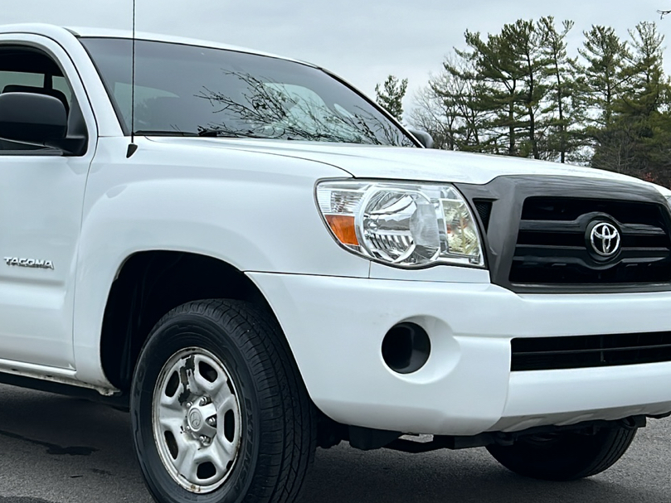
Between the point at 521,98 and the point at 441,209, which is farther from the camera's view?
the point at 521,98

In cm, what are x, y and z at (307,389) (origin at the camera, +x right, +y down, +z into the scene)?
(-9, 45, 400)

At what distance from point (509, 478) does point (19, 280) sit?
2.38m

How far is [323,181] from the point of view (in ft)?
12.9

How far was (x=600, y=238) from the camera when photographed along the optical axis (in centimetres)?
422

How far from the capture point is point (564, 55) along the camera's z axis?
65869mm

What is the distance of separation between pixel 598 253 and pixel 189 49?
2272mm

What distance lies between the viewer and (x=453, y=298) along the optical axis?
3825 mm

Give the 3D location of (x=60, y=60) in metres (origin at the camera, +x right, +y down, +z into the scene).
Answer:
(-1.20, -0.83, 5.19)

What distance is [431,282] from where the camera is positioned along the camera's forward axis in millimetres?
3855

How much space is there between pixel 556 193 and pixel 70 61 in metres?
2.21

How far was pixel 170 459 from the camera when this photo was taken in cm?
442

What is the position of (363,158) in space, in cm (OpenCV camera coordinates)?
(10, -32, 422)

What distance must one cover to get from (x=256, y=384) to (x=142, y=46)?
2036 millimetres

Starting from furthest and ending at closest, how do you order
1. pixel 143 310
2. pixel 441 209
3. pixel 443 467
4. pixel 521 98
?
pixel 521 98, pixel 443 467, pixel 143 310, pixel 441 209

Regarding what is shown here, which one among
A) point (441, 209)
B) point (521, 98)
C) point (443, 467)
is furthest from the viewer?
point (521, 98)

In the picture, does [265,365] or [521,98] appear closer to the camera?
[265,365]

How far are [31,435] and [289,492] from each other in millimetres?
2599

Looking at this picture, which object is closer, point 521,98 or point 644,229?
point 644,229

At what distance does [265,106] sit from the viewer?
5.35 metres

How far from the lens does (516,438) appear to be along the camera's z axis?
173 inches

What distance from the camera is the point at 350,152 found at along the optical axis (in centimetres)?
446

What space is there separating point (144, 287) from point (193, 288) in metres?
0.19
